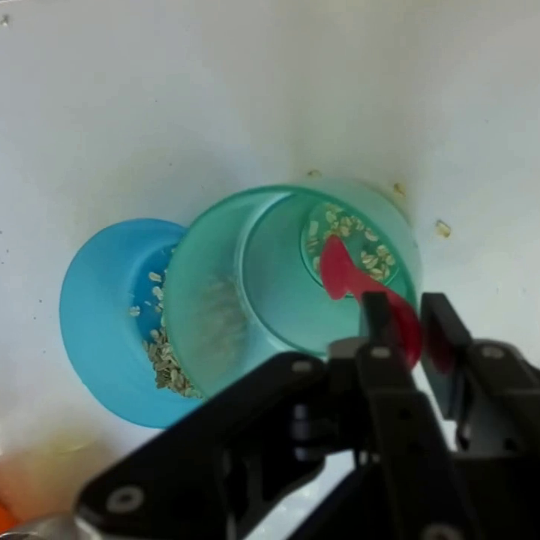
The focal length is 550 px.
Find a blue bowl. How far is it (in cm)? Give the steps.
Location: (94, 323)
Edge pixels: (120, 223), (133, 423)
Size in the image = sqrt((133 - 120)^2 + (423 - 223)^2) = 200 px
Physical size ≈ 11.6 cm
Distance from the camera = focal length * physical size / size in the image = 550 * 11.6 / 200 = 31.9 cm
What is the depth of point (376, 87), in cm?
30.0
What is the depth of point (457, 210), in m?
0.298
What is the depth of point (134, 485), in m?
0.086
